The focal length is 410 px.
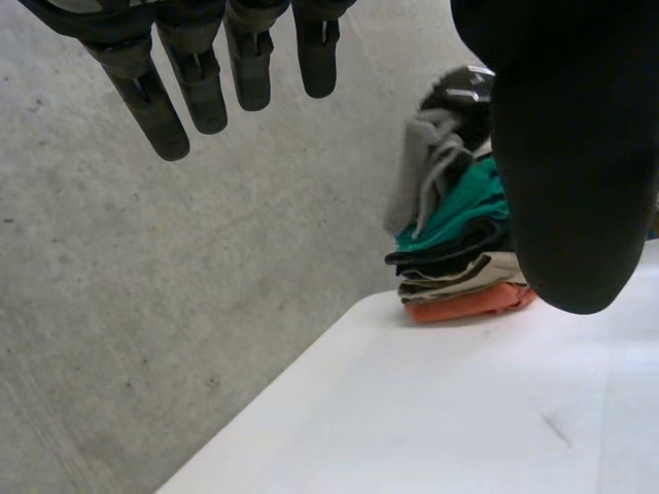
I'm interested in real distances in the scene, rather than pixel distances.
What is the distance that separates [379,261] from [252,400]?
517mm

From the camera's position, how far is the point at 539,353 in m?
0.481

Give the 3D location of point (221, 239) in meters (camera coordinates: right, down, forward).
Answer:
(-0.202, -0.021, 0.753)

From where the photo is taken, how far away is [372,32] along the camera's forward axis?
1.337 meters

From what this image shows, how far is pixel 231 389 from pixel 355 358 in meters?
0.224

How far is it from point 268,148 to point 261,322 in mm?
378

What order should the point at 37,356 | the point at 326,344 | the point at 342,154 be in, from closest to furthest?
the point at 37,356 < the point at 326,344 < the point at 342,154

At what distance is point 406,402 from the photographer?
0.507m

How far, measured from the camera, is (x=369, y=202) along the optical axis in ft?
3.672

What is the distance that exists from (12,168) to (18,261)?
0.129 metres

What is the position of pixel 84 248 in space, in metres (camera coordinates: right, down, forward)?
(-0.356, -0.003, 0.583)

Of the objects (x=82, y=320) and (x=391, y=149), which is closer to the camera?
(x=82, y=320)

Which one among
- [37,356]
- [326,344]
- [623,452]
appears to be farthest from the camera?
[326,344]

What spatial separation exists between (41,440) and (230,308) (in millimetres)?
323

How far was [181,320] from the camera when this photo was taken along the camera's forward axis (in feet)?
2.178

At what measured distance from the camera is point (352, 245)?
1.028m

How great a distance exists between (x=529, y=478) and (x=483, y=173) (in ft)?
1.237

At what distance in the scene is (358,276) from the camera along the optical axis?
1019 millimetres

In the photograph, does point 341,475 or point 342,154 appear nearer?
point 341,475

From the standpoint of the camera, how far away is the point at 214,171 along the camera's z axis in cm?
77.3

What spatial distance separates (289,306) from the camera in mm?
837

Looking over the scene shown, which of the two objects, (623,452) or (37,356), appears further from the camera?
(37,356)

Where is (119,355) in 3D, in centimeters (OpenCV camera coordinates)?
(-30.7, 15.3, 58.5)
